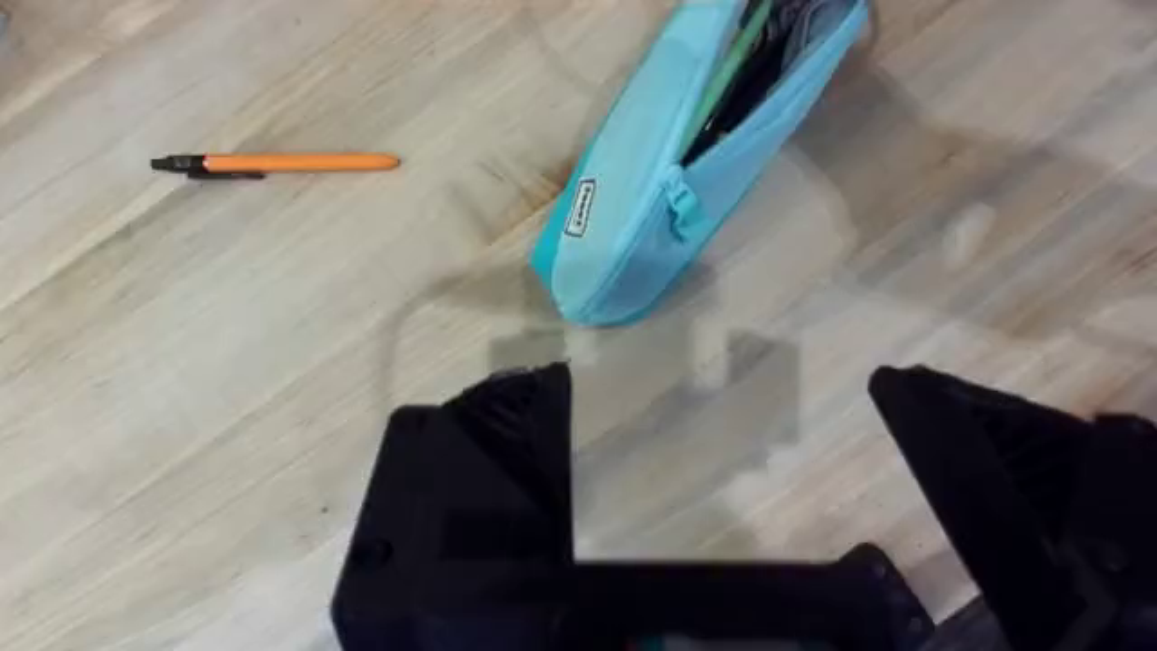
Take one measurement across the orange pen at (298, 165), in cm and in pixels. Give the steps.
Real size ~ 14.8 cm
Edge pixels: (152, 167), (398, 165)
Apparent size = sqrt((398 - 152)**2 + (167 - 165)**2) = 246 px
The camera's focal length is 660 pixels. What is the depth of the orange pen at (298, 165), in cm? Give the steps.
Depth = focal length * real size / apparent size = 660 * 14.8 / 246 = 39.7 cm
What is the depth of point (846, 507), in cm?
41.4
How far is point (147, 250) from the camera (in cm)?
40.1
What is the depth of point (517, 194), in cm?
40.6
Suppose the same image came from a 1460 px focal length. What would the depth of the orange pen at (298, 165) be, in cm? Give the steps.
Depth = focal length * real size / apparent size = 1460 * 14.8 / 246 = 87.8 cm
